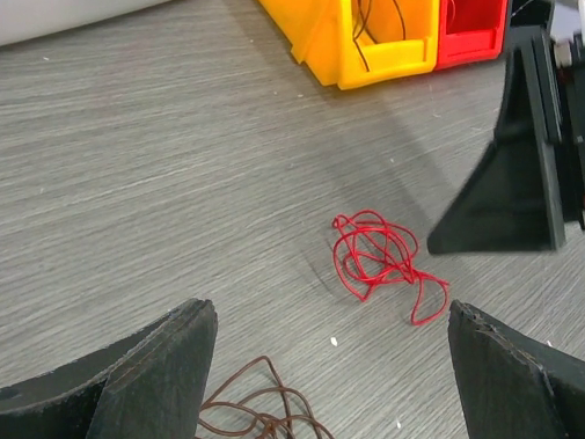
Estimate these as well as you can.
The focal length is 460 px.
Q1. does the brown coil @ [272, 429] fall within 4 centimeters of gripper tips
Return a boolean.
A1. False

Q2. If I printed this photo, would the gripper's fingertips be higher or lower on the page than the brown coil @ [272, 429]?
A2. Higher

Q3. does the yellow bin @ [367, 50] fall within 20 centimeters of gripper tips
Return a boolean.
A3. False

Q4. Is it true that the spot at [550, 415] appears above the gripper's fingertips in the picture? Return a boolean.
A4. False

